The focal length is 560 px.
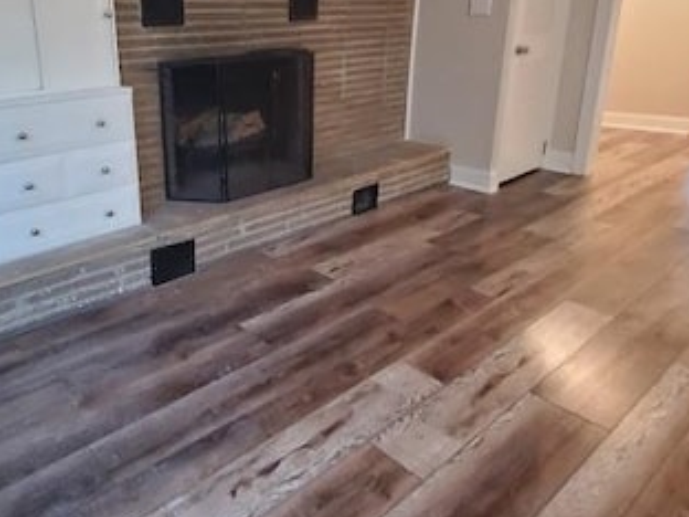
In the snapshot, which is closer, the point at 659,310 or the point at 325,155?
the point at 659,310

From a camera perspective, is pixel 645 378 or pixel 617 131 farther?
pixel 617 131

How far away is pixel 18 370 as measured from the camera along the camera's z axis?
175cm

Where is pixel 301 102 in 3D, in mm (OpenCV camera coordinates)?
(-250, -851, 2970)

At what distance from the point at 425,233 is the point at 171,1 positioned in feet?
5.63

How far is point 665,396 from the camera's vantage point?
6.61 feet

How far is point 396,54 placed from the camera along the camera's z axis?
12.1 ft

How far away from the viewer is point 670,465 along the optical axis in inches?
69.1

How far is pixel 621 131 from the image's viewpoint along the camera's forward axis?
543 centimetres

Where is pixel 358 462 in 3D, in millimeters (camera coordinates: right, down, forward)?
(7, 513, 1600)

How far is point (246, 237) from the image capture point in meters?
2.69

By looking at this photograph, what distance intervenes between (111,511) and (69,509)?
105 mm

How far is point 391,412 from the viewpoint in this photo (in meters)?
1.79

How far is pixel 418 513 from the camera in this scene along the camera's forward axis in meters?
1.49

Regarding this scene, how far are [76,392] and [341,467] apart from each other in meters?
0.83

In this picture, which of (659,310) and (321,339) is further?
(659,310)

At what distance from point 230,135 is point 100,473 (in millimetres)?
1731

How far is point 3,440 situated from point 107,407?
297mm

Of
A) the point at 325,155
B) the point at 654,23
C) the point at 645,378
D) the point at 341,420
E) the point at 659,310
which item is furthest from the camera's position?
the point at 654,23

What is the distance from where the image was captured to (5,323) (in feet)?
6.19

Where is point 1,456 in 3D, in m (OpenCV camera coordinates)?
(-0.94, 0.54, 1.44)

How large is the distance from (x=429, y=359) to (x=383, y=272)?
0.63 metres

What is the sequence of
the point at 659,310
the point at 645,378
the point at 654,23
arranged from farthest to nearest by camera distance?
the point at 654,23
the point at 659,310
the point at 645,378
